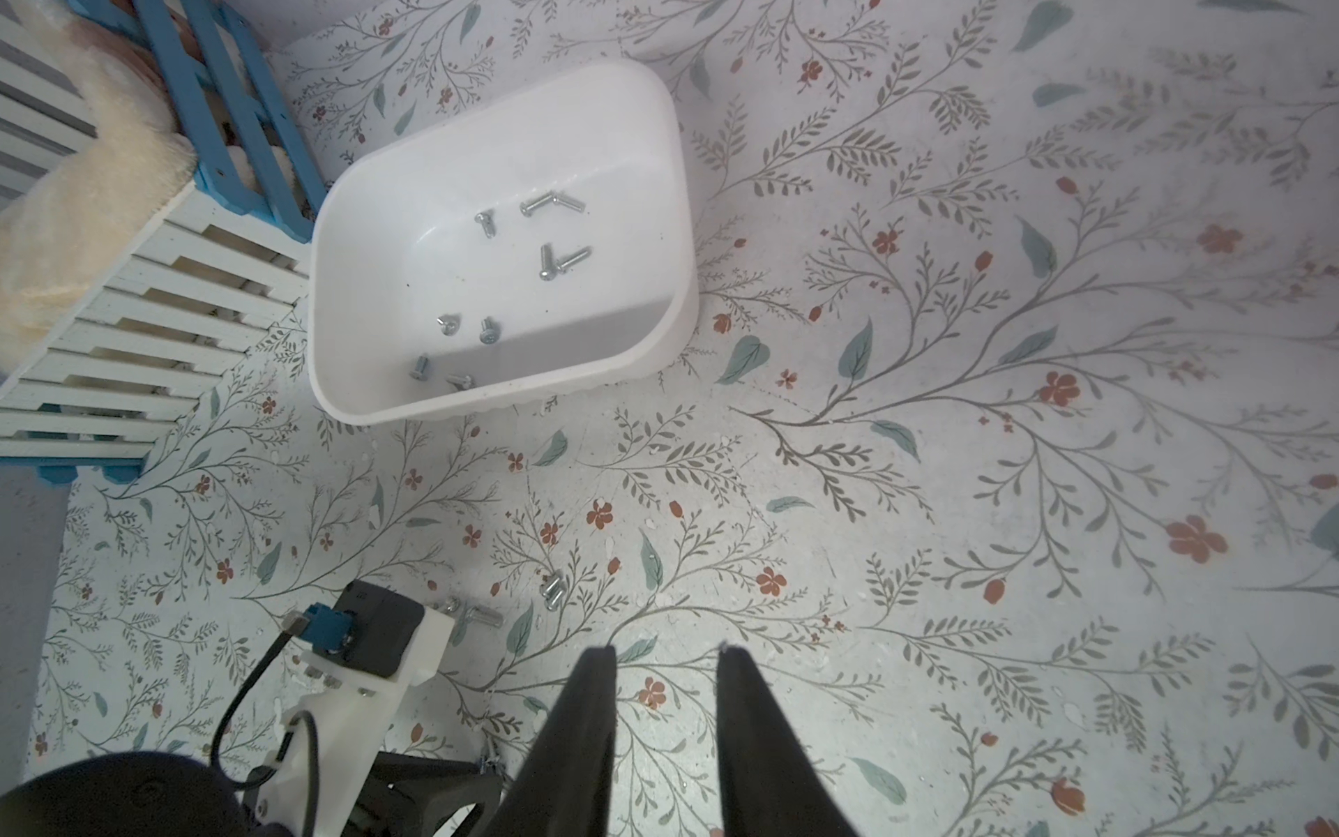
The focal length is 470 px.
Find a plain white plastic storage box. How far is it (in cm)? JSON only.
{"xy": [682, 218], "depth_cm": 22.6}
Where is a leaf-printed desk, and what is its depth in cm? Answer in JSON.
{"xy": [942, 506], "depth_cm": 23.3}
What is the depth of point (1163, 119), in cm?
22.9
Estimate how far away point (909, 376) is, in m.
0.25
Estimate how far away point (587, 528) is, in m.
0.29
